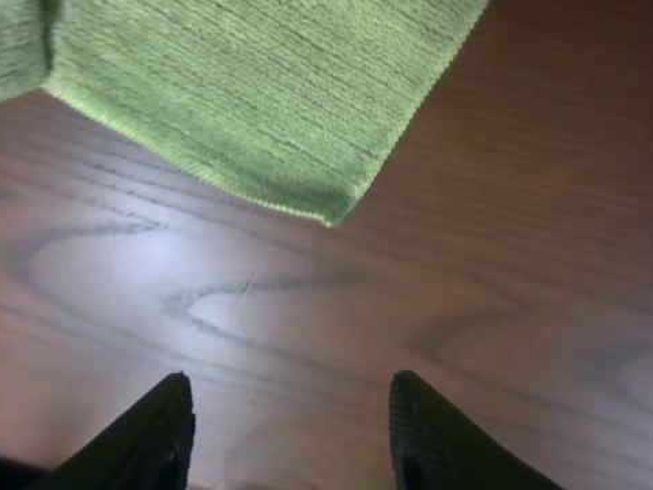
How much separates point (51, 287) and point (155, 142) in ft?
0.367

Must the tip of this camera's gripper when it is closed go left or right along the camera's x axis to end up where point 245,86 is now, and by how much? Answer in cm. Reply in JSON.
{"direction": "left", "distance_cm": 2.8}

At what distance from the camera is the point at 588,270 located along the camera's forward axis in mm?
235

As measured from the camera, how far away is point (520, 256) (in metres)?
0.232

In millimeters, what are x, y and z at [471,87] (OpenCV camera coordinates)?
(64, -70, 202)

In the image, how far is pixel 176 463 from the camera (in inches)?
3.19

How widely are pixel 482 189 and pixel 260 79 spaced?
11.7 centimetres

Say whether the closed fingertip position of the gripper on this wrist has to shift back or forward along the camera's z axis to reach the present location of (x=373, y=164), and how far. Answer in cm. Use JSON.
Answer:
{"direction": "forward", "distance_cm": 11.5}

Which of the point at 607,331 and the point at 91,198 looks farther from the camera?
the point at 607,331

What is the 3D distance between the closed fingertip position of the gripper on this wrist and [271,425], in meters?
0.199

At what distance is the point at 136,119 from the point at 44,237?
0.089 metres

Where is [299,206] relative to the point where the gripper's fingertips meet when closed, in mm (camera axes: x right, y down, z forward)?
(-4, -52, 110)

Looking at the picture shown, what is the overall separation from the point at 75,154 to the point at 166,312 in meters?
0.098

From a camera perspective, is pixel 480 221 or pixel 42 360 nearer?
pixel 480 221

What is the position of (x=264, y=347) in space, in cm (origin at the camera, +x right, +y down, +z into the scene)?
(-3.6, 6.0, 25.4)

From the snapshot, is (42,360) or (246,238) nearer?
(246,238)

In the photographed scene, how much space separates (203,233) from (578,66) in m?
0.189

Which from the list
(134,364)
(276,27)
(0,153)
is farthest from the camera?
(134,364)

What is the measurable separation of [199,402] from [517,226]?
0.208m

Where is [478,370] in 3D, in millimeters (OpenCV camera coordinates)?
(85, 71, 258)

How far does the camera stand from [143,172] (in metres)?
0.216

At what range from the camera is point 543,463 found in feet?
0.928

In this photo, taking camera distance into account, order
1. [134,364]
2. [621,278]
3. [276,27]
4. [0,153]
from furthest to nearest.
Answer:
1. [134,364]
2. [621,278]
3. [0,153]
4. [276,27]

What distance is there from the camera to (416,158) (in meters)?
0.214

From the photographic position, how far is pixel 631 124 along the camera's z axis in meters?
0.208

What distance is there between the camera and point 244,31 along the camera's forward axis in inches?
7.45

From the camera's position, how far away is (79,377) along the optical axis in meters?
0.264
